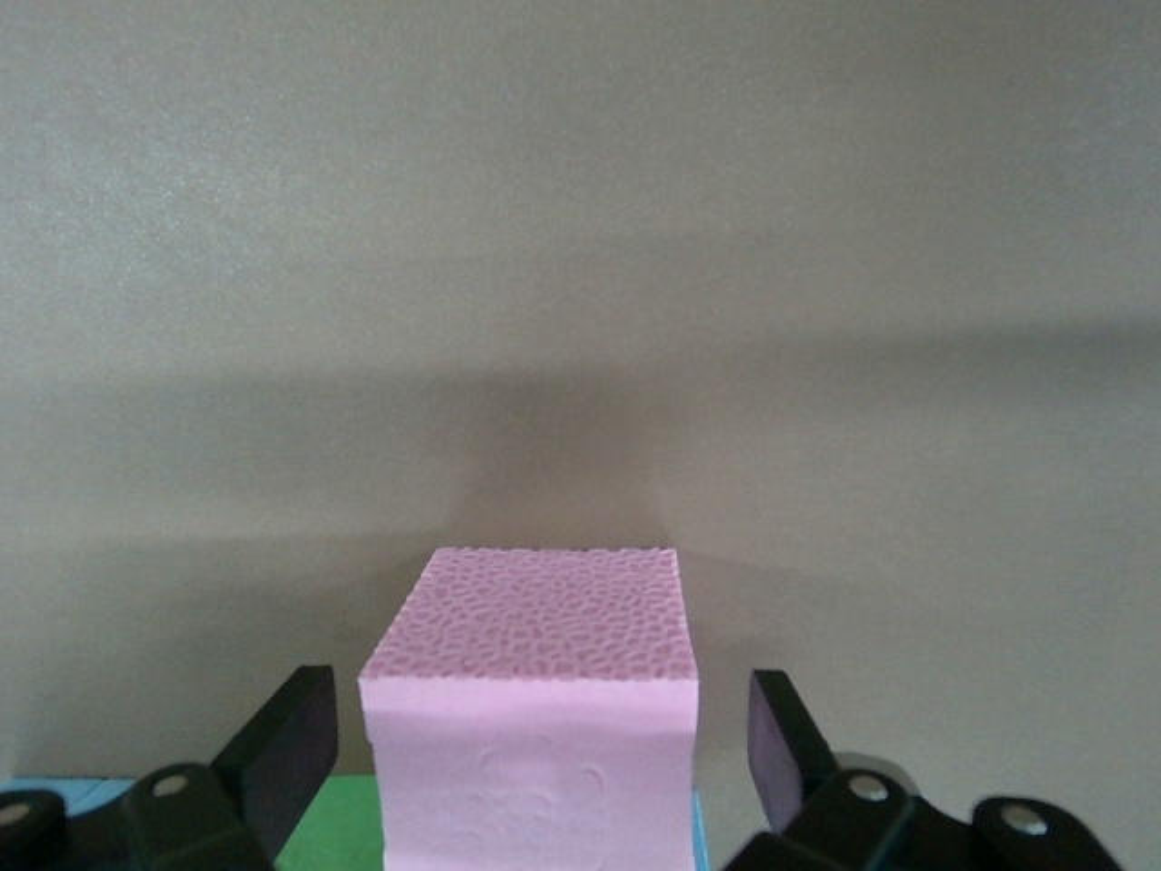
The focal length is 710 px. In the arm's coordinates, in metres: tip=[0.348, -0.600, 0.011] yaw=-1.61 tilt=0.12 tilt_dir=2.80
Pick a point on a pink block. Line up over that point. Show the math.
Pink block: at (530, 728)
Spot straight below the gripper: (542, 709)
Offset right in the picture ≈ 0.003 m
Offset up in the picture ≈ 0.023 m, after correcting for the viewing angle (in raw pixels, the point is below the landing spot)
Picture right, in the arm's axes = (cos(yaw), sin(yaw)) = (cos(-1.61), sin(-1.61)) = (-0.039, -0.999)
Picture up, in the arm's axes = (-sin(yaw), cos(yaw)) = (0.999, -0.039)
Move = offset right × picture right + offset up × picture up = 0.003 × (-0.039, -0.999) + 0.023 × (0.999, -0.039) = (0.023, -0.004) m
Target = tip + move = (0.348, -0.600) + (0.023, -0.004) = (0.371, -0.604) m
Length of the move = √(0.023² + (-0.004)²) = 0.023 m
Already lined up (within 0.02 m)? 0.023 ≥ 0.02, so no
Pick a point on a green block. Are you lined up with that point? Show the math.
Green block: at (343, 826)
Spot straight below the gripper: (542, 709)
Offset right in the picture ≈ -0.052 m
Offset up in the picture ≈ -0.034 m
Picture right, in the arm's axes = (cos(yaw), sin(yaw)) = (cos(-1.61), sin(-1.61)) = (-0.039, -0.999)
Picture up, in the arm's axes = (-sin(yaw), cos(yaw)) = (0.999, -0.039)
Move = offset right × picture right + offset up × picture up = -0.052 × (-0.039, -0.999) + (-0.034) × (0.999, -0.039) = (-0.032, 0.053) m
Target = tip + move = (0.348, -0.600) + (-0.032, 0.053) = (0.316, -0.547) m
Length of the move = √((-0.032)² + 0.053²) = 0.062 m
Lined up (within 0.02 m)? 0.062 ≥ 0.02, so no
